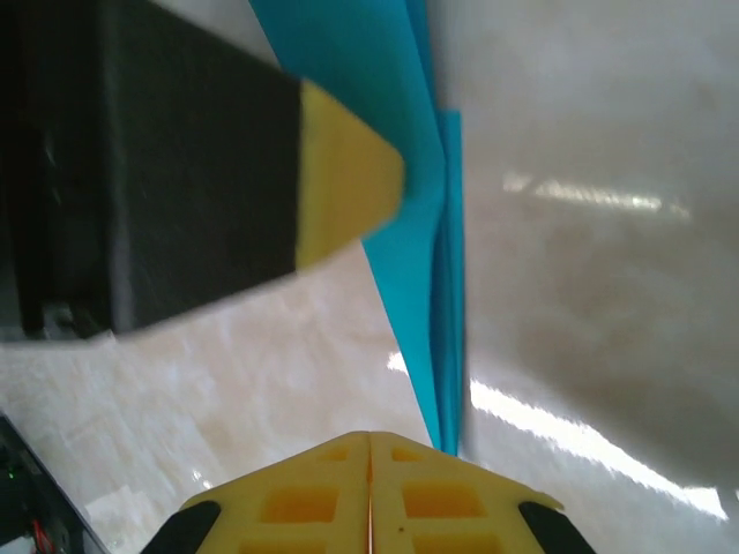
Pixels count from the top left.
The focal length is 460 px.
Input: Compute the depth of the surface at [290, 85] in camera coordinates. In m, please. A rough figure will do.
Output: The depth is 0.07 meters.
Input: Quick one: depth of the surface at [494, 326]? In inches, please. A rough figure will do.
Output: Roughly 4 inches from the viewpoint.
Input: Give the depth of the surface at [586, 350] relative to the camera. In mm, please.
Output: The depth is 99 millimeters.
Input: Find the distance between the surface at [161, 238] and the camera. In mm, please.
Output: Approximately 72 millimeters.
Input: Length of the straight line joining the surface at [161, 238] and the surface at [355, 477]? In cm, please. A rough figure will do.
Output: Best guess: 5 centimeters.
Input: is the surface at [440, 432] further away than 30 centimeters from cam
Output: No.
